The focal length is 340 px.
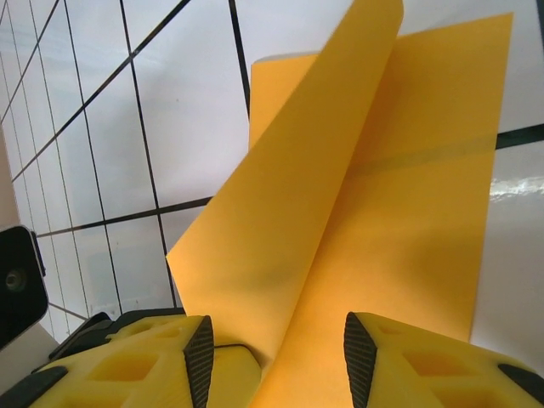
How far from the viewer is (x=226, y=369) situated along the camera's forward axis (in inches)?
4.61

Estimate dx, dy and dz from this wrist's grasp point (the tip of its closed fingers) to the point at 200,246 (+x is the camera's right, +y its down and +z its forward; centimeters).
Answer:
(-2.6, -2.1, 2.0)

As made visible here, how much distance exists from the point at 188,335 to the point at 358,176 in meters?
0.072

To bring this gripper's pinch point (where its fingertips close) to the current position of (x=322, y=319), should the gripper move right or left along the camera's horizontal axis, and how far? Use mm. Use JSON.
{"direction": "right", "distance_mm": 18}

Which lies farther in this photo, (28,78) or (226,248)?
(28,78)

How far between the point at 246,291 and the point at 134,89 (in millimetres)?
165

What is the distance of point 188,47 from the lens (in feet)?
0.555

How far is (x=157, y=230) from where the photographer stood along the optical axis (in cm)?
22.0

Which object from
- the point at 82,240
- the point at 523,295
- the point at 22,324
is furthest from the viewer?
the point at 82,240

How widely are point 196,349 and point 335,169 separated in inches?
2.47

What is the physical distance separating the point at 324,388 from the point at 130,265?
18.2cm

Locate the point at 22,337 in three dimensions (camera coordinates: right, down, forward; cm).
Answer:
(-10.4, 5.4, 13.8)

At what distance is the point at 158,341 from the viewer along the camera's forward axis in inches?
2.93

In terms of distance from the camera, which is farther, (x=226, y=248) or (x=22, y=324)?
(x=22, y=324)

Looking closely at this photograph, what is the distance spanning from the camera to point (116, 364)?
0.229ft

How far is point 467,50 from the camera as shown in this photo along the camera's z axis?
0.086m

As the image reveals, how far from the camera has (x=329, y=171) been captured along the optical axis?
10.2 cm

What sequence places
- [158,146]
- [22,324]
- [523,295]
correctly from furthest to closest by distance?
1. [158,146]
2. [22,324]
3. [523,295]

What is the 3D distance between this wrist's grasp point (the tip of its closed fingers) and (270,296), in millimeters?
24

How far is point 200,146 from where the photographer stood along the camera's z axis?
17.3 centimetres

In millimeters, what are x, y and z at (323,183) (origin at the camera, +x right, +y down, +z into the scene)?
(16, -7, 103)

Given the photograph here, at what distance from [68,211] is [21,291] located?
254 millimetres

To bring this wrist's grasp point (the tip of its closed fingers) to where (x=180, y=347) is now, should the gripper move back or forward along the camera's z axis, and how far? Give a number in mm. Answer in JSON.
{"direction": "back", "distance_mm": 22}

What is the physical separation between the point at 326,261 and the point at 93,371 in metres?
0.085

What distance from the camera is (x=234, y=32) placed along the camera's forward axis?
14.5cm

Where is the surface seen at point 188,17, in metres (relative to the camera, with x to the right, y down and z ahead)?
(-0.042, -0.095, 0.166)

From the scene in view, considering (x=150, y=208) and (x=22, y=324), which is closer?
(x=22, y=324)
